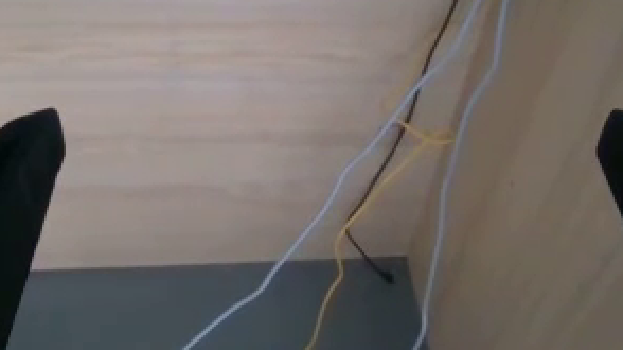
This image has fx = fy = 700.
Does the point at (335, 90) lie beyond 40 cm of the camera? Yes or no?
yes

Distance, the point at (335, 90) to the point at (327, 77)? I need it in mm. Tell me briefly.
Going straight from the point at (335, 90) to the point at (327, 77) covers 28 mm.

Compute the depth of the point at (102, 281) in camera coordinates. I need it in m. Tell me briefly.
The distance between the lens and the point at (102, 281) is 1.155 m.

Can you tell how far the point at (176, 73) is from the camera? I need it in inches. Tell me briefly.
Seen from the camera, the point at (176, 73) lies at a depth of 35.6 in.

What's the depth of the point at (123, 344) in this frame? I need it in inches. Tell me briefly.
The z-distance from the camera to the point at (123, 344) is 43.2 in.

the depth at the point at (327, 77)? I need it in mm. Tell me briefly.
The range from the camera to the point at (327, 77) is 938 mm.

